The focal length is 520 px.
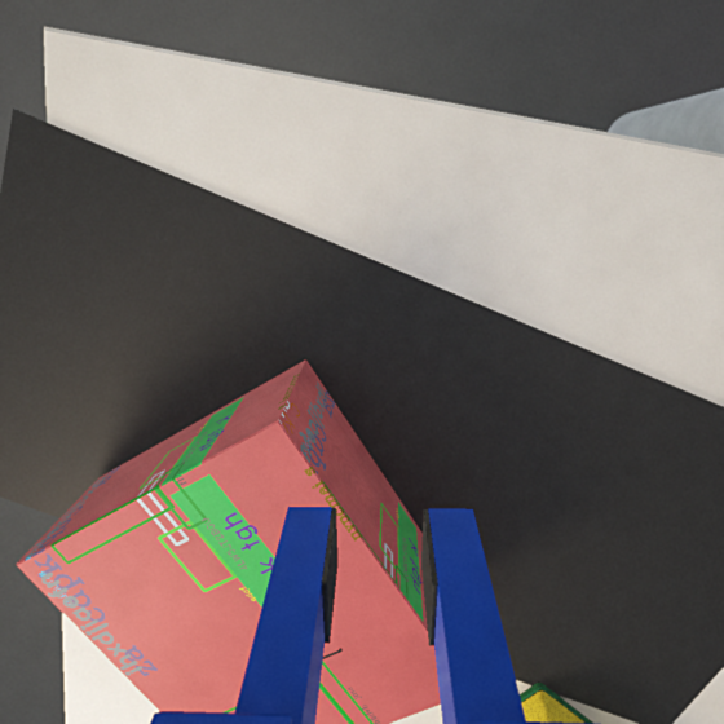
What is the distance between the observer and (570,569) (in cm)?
35.1

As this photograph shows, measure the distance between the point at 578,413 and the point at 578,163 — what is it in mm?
141

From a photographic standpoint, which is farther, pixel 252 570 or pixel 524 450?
pixel 524 450

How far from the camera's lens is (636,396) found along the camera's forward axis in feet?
1.006

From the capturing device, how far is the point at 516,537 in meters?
0.344

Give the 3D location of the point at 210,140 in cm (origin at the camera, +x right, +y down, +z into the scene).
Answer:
(-8.0, -11.6, 27.2)

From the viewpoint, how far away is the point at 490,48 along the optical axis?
2.586 feet

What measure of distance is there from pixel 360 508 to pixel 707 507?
22.9cm

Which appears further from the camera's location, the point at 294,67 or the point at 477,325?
the point at 294,67

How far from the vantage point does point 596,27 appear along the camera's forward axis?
2.534 feet

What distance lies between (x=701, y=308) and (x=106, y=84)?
0.339m

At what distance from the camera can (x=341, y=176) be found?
0.275 metres

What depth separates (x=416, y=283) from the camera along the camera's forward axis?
0.291 m

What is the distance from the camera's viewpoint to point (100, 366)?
31.7cm

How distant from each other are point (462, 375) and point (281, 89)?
0.182m

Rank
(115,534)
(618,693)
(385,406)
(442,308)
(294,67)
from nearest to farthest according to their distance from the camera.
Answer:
(115,534)
(442,308)
(385,406)
(618,693)
(294,67)

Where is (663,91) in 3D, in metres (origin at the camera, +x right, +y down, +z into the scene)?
(0.462, -0.415, 0.796)
